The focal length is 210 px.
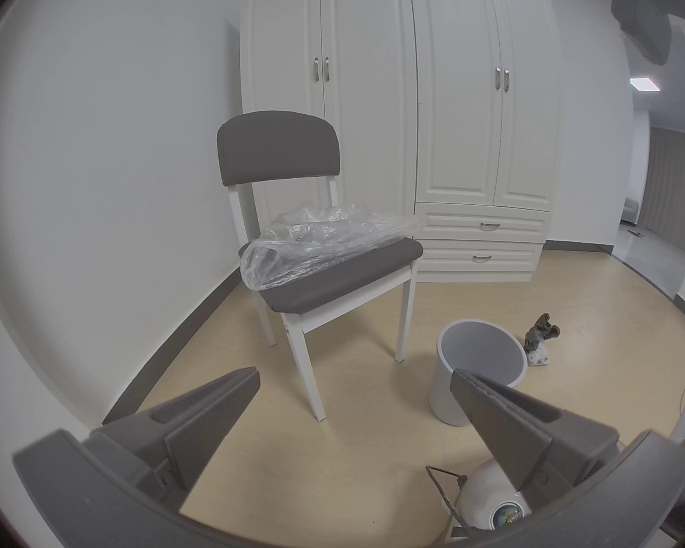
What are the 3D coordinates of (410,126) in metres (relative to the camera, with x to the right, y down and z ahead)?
(0.285, -0.622, 0.762)

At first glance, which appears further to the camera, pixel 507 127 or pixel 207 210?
pixel 207 210

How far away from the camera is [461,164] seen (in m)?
0.81

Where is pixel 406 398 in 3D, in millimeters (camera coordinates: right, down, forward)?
(192, 382, 583)

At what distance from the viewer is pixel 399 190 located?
0.91 m

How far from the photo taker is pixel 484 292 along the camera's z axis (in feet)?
3.31

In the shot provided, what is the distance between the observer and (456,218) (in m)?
0.93

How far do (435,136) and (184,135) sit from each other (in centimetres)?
112.0

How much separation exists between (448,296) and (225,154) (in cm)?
109.2

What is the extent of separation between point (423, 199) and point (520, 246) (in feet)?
2.05

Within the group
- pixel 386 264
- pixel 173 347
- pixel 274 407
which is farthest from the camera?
pixel 173 347

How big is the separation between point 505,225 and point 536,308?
1.512ft

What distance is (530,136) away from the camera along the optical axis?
0.67 metres

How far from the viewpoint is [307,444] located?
1.586ft

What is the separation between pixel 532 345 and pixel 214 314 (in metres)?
1.39

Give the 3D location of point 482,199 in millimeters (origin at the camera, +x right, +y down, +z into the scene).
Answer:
(666, -353, 864)

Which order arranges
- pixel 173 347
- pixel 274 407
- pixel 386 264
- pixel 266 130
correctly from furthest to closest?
1. pixel 173 347
2. pixel 274 407
3. pixel 266 130
4. pixel 386 264

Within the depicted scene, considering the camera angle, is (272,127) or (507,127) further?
(507,127)

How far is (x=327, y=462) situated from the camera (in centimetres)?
43.8

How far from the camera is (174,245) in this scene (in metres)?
0.77

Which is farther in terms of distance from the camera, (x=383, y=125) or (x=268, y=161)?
(x=383, y=125)

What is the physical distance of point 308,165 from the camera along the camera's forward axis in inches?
24.38

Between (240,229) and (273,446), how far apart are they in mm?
614
